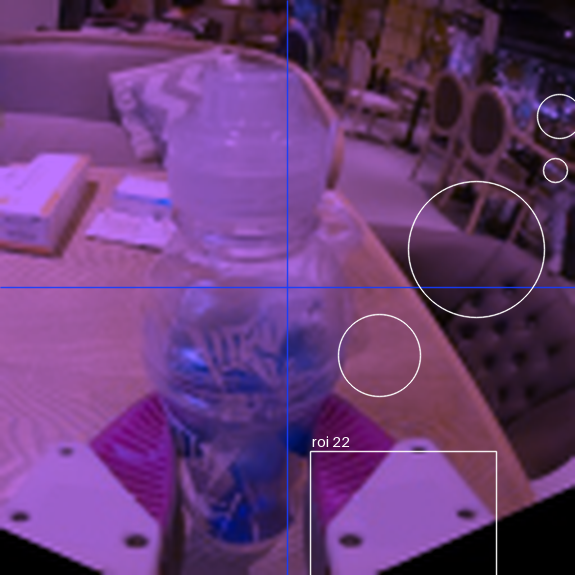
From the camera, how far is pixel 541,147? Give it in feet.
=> 7.3 ft
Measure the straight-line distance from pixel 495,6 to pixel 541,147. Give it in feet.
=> 15.9 ft
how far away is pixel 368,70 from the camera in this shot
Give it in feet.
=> 11.5 ft
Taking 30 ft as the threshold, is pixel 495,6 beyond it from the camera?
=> no
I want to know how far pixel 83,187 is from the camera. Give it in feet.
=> 1.5 ft
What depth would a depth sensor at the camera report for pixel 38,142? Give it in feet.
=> 3.4 ft
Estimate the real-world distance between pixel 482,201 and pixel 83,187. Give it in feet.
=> 8.3 ft
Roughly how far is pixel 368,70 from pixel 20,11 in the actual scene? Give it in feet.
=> 10.6 ft
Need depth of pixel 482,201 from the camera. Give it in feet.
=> 7.8 ft
